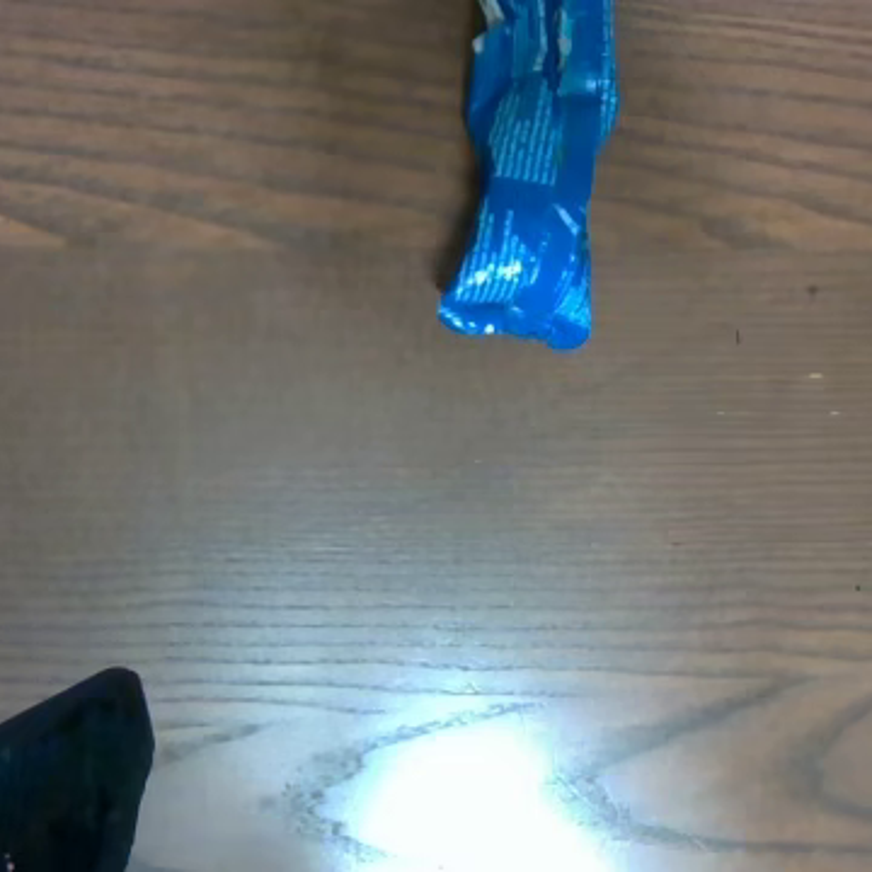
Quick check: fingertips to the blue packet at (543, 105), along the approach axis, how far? It's 23.0 cm.
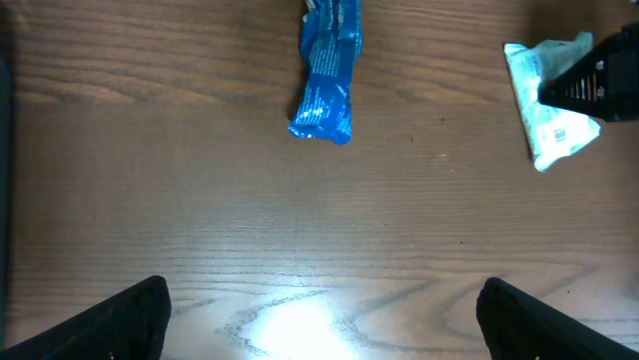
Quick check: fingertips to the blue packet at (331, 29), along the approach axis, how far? It's 23.8 cm.
